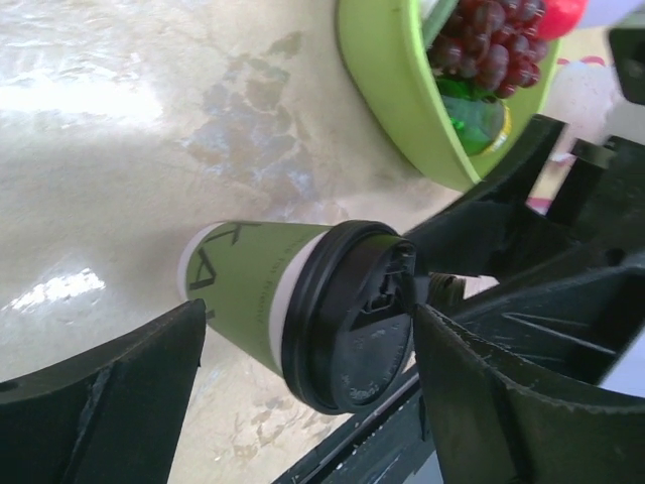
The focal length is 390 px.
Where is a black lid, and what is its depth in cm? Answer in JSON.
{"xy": [348, 325], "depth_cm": 14.4}
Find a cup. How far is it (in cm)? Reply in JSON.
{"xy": [316, 299], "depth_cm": 14.5}
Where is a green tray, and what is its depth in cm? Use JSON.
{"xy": [379, 30], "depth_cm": 24.5}
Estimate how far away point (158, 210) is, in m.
0.210
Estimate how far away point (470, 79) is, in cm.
33.3
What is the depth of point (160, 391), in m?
0.108
